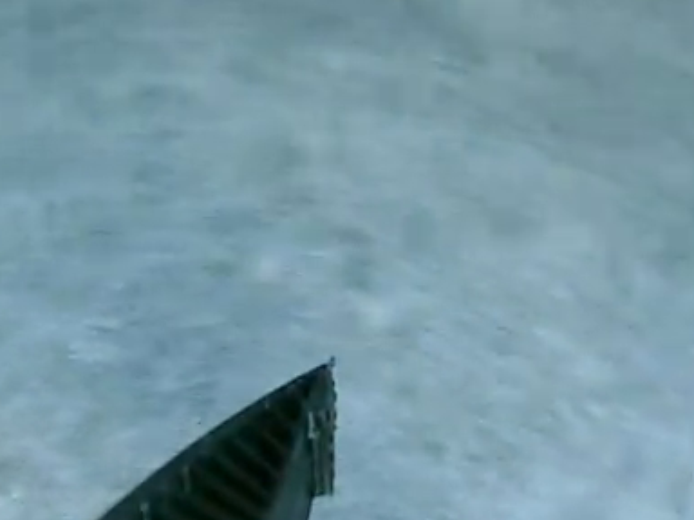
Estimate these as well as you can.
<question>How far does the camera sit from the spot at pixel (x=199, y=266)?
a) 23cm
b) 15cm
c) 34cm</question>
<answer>a</answer>
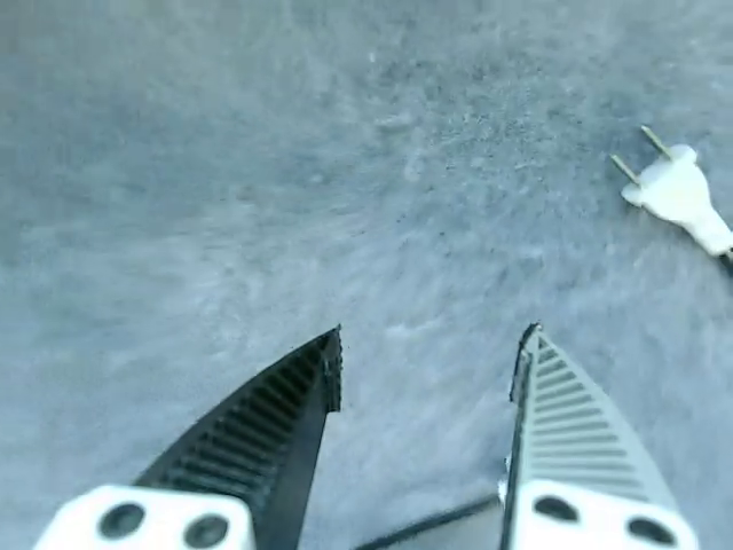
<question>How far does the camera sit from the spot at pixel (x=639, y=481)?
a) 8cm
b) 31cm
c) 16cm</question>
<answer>a</answer>
